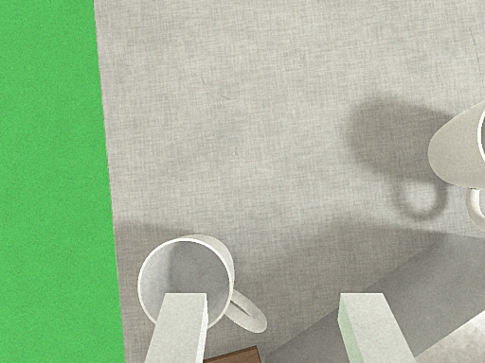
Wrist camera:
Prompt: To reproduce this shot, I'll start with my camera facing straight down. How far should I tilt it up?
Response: Approximately 4 deg.

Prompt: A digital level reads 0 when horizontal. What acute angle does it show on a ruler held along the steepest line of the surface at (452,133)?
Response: Approximately 87 deg.

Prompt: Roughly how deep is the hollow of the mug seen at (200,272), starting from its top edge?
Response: Approximately 7.8 cm.

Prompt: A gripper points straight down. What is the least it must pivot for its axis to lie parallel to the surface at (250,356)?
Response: Approximately 89 deg.

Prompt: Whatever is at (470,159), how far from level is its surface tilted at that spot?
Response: Approximately 89 deg.

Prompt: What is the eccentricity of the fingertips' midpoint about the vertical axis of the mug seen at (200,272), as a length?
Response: Approximately 6.7 cm.

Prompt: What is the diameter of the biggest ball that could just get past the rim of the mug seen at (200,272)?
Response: Approximately 6.8 cm.

